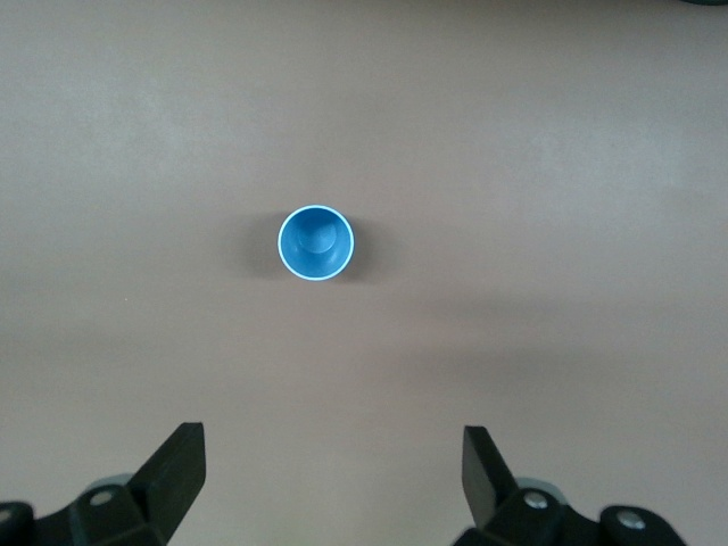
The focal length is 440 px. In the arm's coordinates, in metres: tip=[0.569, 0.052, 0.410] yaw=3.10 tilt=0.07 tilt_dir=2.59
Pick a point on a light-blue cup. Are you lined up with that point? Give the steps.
Light-blue cup: pixel (314, 236)
Spot straight below the gripper: (336, 274)
Gap right in the image ≈ -0.026 m
Gap up in the image ≈ 0.049 m
Image right, in the arm's axes = (cos(yaw), sin(yaw)) = (cos(3.10), sin(3.10)) = (-0.999, 0.042)
Image up, in the arm's axes = (-sin(yaw), cos(yaw)) = (-0.042, -0.999)
Move = gap right × image right + gap up × image up = -0.026 × (-0.999, 0.042) + 0.049 × (-0.042, -0.999) = (0.024, -0.050) m
Goal = tip + move = (0.569, 0.052) + (0.024, -0.050) = (0.593, 0.002) m
Length of the move = √(0.024² + (-0.050)²) = 0.055 m
Lined up (within 0.02 m)? 0.055 ≥ 0.02, so no
